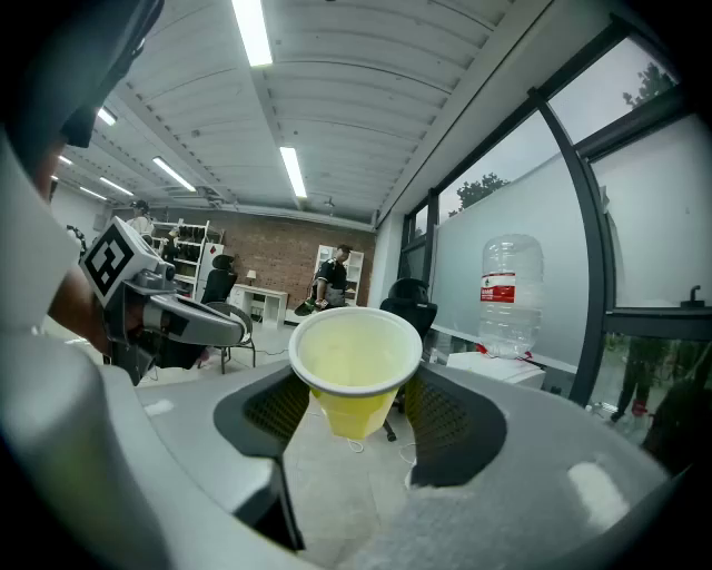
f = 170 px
**Range to point (x=268, y=170)? Reply in plain English.**
Roughly 2.36 m from the viewpoint.

**Need depth of point (x=411, y=243) from the camera. Reply in plain English.**
The depth is 2.61 m.

**How far is point (x=371, y=196) to point (x=475, y=298)? Reply in plain English.**
Roughly 2.60 m in a straight line.

